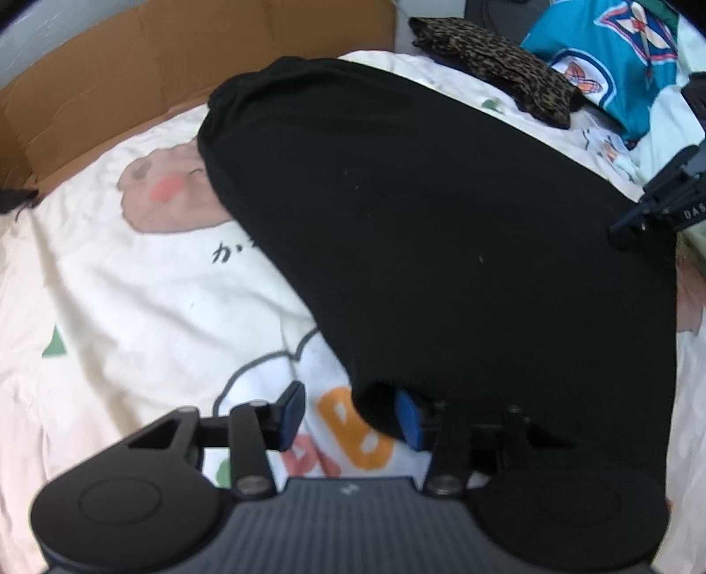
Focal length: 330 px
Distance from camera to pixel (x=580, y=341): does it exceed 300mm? No.
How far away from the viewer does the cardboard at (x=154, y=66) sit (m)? Approximately 0.345m.
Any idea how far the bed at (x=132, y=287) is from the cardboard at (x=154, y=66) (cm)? About 42.4cm.
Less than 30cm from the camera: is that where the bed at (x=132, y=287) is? Yes.
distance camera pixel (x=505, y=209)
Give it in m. The depth is 0.233m.
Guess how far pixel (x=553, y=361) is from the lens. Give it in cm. It's 16.6cm away.
